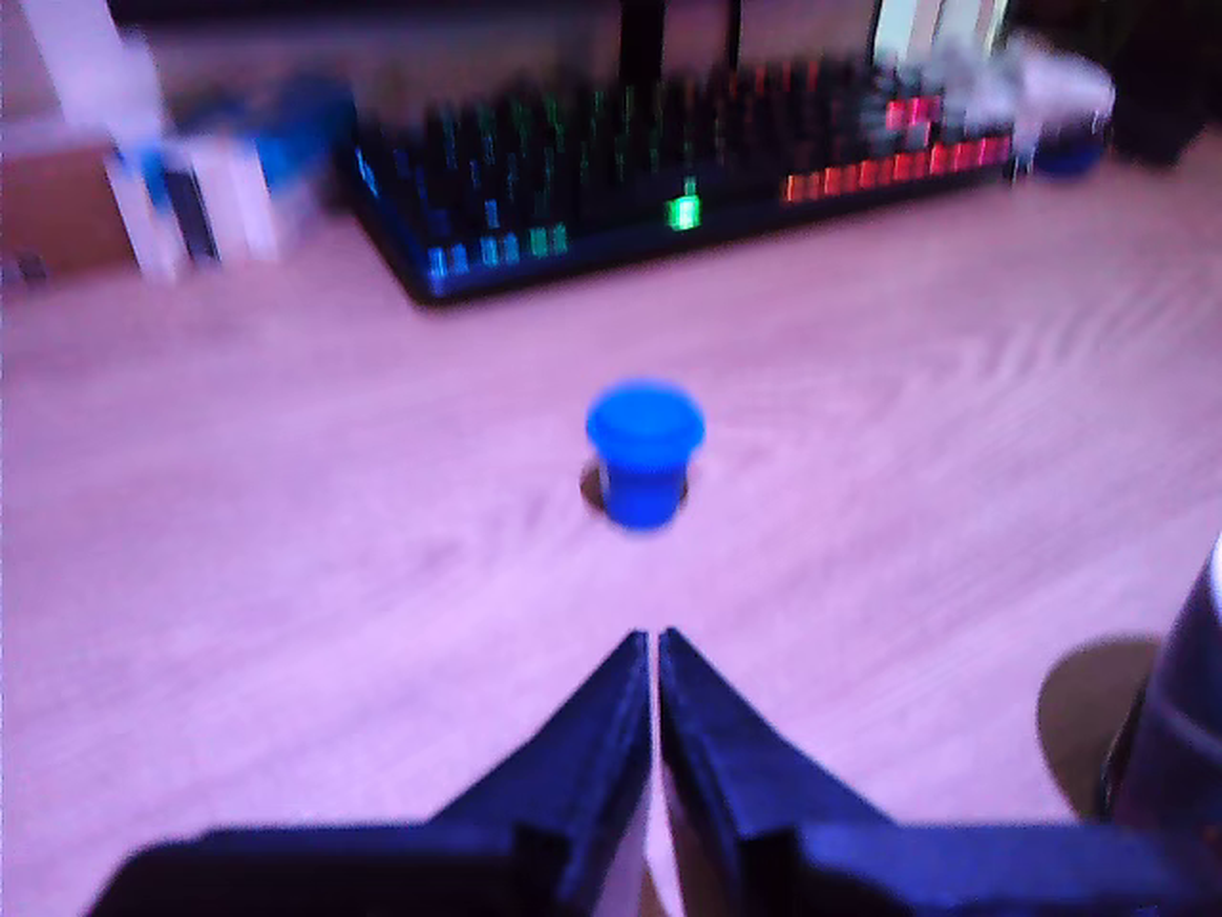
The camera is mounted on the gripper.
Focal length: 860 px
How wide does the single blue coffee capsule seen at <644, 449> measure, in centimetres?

2.8cm

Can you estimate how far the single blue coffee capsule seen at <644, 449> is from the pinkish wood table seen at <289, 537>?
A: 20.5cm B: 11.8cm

B

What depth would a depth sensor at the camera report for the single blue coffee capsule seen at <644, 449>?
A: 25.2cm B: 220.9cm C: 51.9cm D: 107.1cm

A

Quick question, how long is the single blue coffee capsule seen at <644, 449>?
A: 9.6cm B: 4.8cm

B

